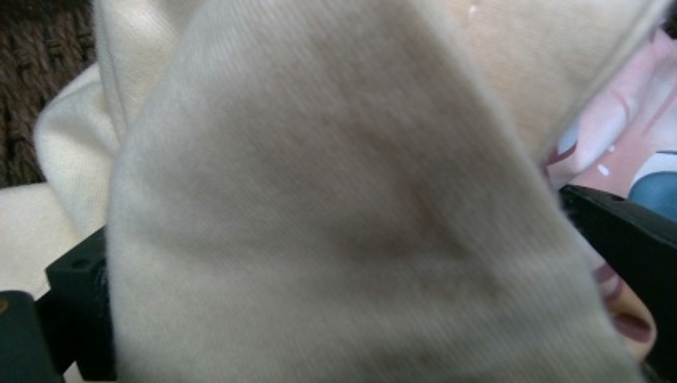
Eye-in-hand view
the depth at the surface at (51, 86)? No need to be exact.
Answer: Around 12cm
